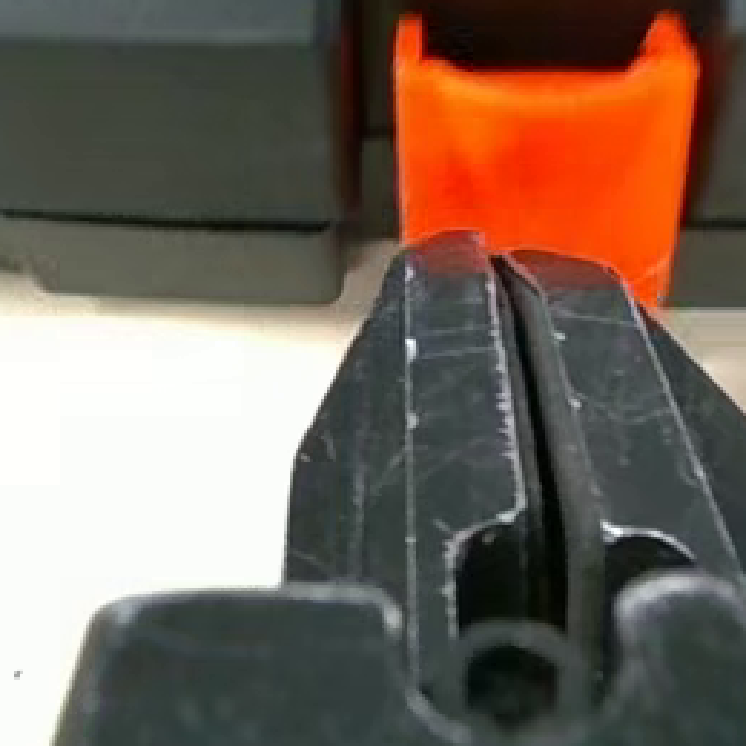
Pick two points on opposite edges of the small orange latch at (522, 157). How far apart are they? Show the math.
Physical size: about 2.9 cm
Edge pixels: (397, 157), (690, 157)
Size in pixels = 690 - 397 = 293 px
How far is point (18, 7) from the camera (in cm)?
10.2
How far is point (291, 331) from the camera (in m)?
0.161
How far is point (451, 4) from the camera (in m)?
0.110
